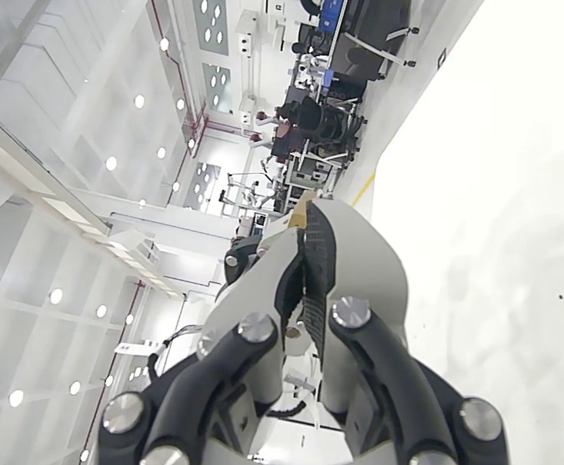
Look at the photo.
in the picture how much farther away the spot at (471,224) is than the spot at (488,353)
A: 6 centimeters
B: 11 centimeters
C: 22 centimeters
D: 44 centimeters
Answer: A
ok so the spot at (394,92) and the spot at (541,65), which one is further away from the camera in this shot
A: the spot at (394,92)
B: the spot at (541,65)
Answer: A
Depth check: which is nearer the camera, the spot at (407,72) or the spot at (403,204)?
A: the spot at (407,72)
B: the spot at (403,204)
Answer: B
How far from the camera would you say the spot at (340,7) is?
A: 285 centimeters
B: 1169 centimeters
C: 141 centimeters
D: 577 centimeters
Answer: A
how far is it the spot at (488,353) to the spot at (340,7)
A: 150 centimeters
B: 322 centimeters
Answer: B
